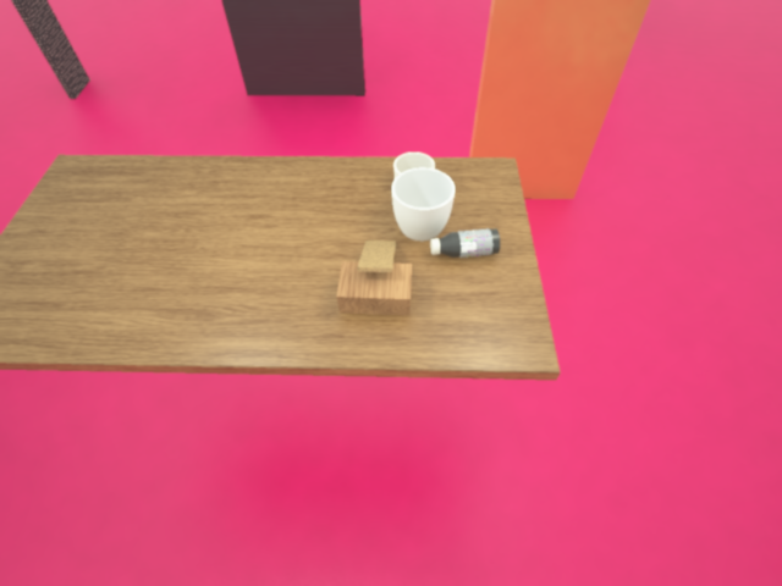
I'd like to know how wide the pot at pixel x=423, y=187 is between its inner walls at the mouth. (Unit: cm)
11.5 cm
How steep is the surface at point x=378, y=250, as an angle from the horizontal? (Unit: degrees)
29 degrees
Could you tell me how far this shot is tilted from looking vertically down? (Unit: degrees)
37 degrees
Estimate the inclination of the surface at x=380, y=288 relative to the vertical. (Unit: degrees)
90 degrees
